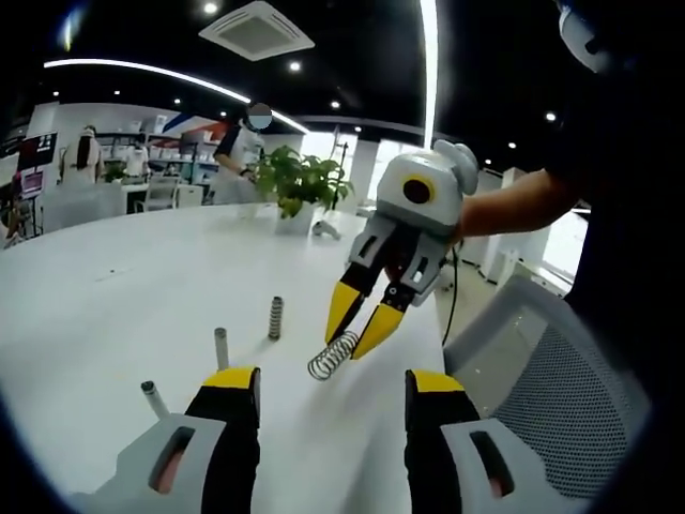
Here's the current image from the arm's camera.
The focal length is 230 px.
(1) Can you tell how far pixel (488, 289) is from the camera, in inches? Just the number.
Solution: 138.8
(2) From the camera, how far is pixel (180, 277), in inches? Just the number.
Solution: 13.3
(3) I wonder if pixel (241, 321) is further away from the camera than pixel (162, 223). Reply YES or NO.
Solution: NO.
